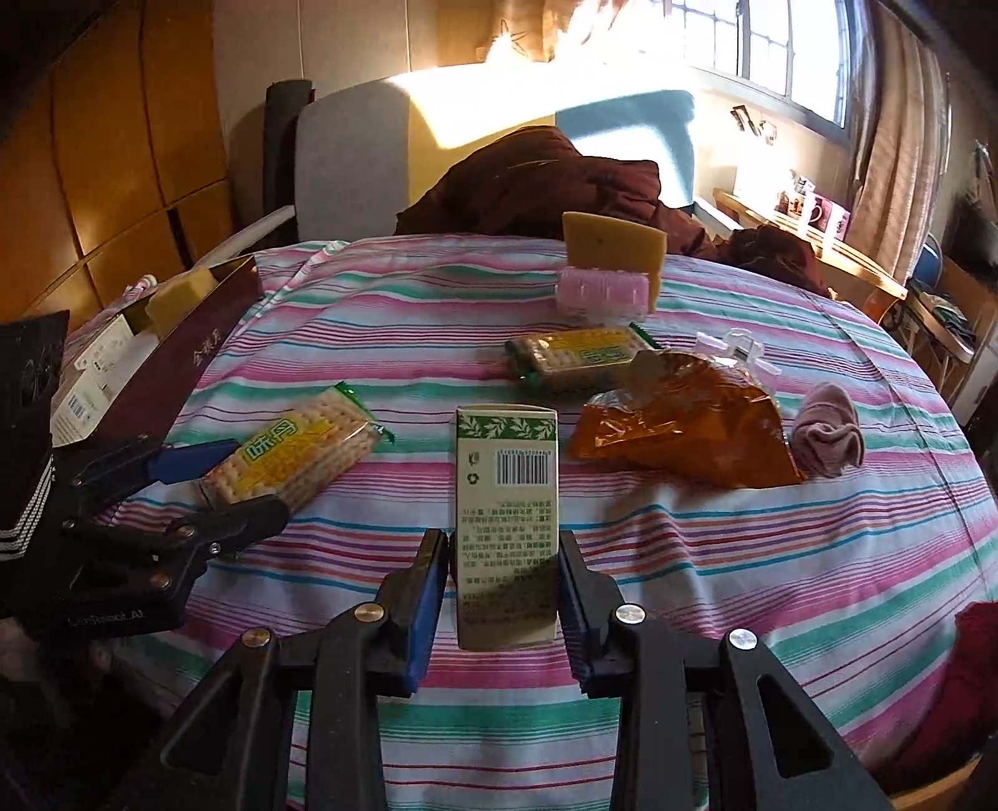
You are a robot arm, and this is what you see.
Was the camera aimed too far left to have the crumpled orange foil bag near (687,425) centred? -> yes
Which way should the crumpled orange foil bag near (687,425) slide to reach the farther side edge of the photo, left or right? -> left
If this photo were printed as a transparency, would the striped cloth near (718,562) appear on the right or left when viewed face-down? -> left
